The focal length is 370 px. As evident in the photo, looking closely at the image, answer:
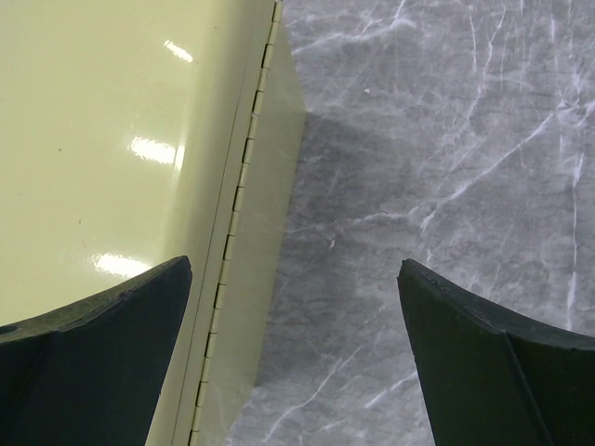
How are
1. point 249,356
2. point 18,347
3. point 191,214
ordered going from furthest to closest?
point 249,356 > point 191,214 > point 18,347

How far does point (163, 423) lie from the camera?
0.161 metres

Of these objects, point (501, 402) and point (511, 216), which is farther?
point (511, 216)

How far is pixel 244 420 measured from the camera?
352 mm

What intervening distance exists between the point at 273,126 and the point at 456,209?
0.675ft

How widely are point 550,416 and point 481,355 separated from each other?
0.064 feet

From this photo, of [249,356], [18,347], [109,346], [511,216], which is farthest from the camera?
[511,216]

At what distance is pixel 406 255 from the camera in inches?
13.57

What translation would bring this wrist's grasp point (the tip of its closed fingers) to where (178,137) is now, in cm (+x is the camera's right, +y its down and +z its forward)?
(-5.0, -5.5, 1.1)

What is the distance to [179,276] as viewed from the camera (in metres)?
0.139

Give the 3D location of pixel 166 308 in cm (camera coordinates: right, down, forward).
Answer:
(-4.8, 3.0, 12.6)

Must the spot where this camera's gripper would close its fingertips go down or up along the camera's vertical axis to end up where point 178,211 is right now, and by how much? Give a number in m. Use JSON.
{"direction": "up", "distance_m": 0.023}

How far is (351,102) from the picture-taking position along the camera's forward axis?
356 mm

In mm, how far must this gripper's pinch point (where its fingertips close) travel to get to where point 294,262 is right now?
207

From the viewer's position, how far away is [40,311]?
172 mm

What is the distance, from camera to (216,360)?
0.190m

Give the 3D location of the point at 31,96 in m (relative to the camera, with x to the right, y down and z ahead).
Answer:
(-0.137, -0.063, 0.182)

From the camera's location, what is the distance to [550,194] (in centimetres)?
33.5

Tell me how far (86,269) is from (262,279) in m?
0.139

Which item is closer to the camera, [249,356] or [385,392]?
[249,356]

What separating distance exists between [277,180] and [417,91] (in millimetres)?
180

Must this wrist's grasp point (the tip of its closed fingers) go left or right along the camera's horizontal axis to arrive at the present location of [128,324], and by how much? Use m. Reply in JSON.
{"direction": "left", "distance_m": 0.043}

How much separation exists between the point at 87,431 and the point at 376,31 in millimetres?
381

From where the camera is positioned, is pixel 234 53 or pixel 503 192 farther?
pixel 503 192

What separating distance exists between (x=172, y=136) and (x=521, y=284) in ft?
1.066

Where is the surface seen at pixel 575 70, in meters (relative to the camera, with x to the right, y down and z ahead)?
(0.253, -0.141, 0.337)

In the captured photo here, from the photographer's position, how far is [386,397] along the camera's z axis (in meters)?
0.341
